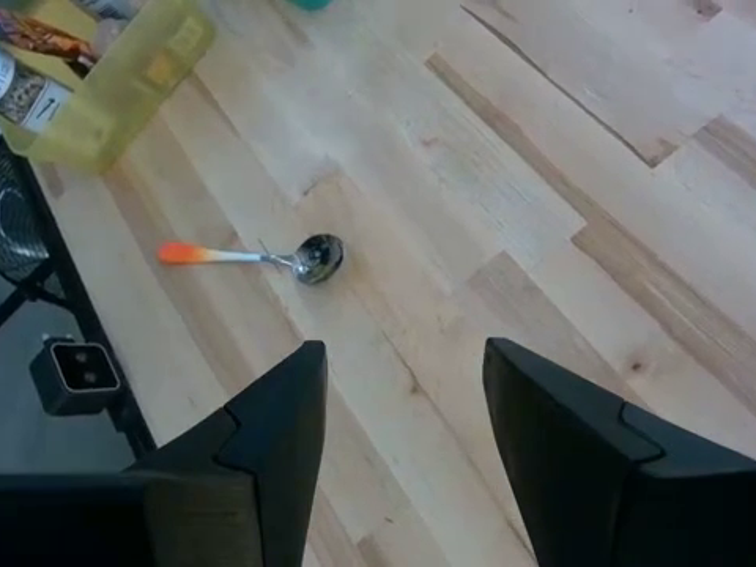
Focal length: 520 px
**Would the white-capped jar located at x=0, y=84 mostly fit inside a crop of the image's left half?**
yes

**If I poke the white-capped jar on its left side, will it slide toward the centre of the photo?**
yes

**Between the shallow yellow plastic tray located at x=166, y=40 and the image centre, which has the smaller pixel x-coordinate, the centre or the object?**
the object

